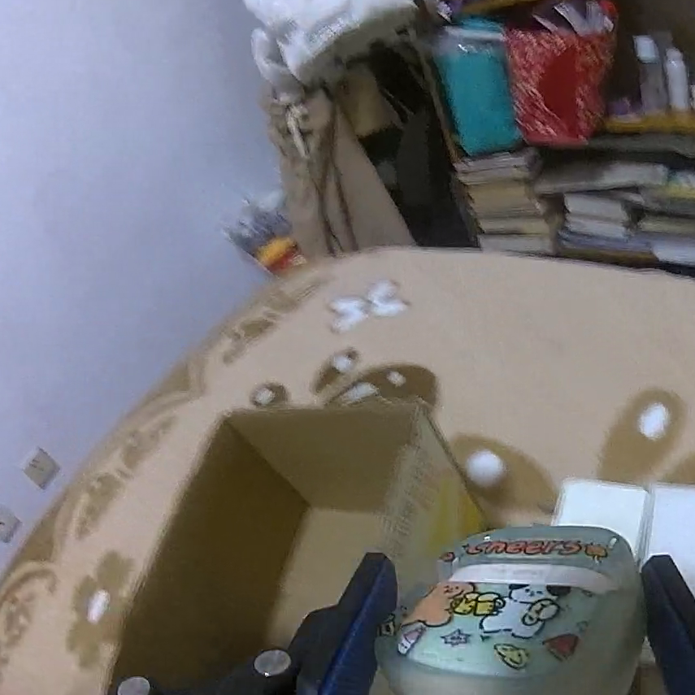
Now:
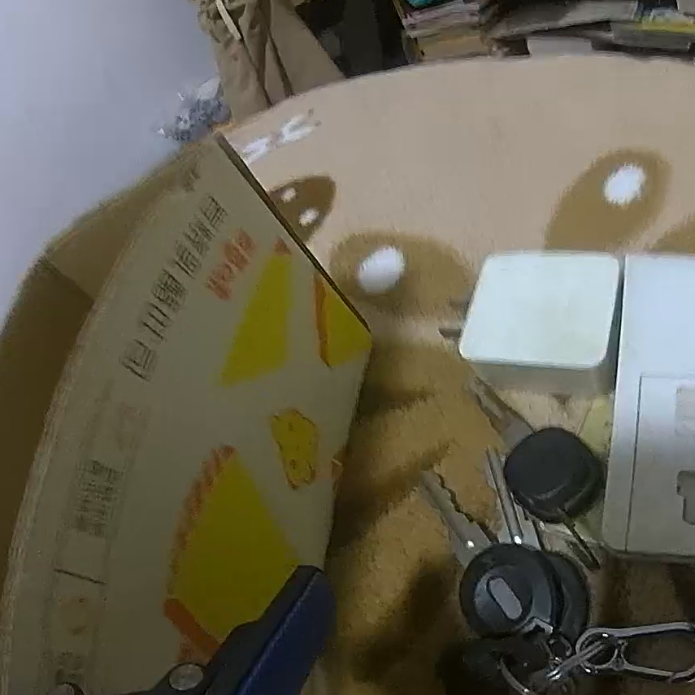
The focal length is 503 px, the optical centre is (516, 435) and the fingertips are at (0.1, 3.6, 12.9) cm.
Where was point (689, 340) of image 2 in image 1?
[685, 545]
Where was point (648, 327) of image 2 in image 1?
[662, 535]
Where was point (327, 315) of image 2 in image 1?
[465, 511]
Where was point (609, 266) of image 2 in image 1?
[641, 495]
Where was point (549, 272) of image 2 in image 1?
[605, 496]
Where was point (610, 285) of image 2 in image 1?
[641, 508]
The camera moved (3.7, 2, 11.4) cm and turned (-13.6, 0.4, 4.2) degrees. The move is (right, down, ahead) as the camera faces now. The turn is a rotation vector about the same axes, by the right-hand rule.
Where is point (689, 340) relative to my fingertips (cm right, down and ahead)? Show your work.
Match in image 1: (685, 545)
Lens distortion: too large to triangulate
Estimated depth: about 14.6 cm
Right of the camera: about 5.3 cm
Down from the camera: about -2.9 cm
From the fingertips = (right, down, depth) - fingertips = (5.3, -2.9, 14.6) - (0.1, 3.6, 12.9) = (5.2, -6.5, 1.7) cm
If I closed now, would that point be between the fingertips? no
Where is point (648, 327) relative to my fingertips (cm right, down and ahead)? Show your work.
Match in image 1: (662, 535)
Lens distortion: too large to triangulate
Estimated depth: about 15.1 cm
Right of the camera: about 4.1 cm
Down from the camera: about -3.4 cm
From the fingertips = (right, down, depth) - fingertips = (4.1, -3.4, 15.1) - (0.1, 3.6, 12.9) = (4.0, -7.0, 2.2) cm
If I closed now, would that point be between the fingertips? no
